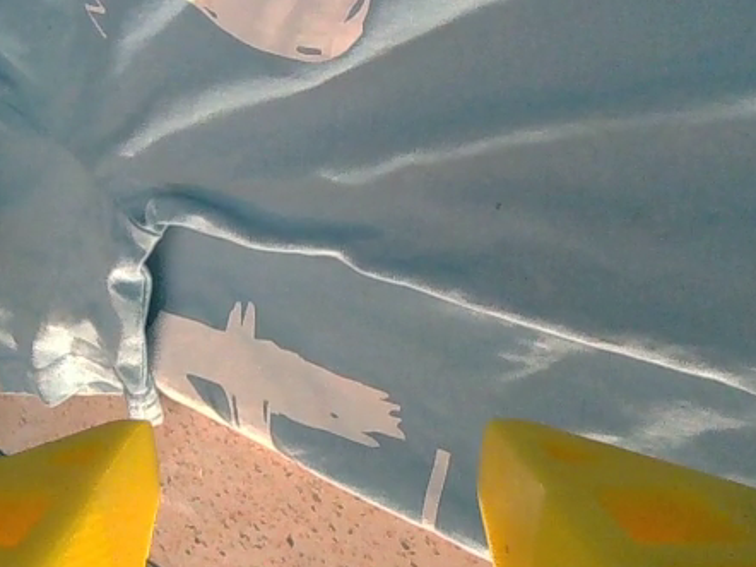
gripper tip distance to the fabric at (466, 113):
4.8 in
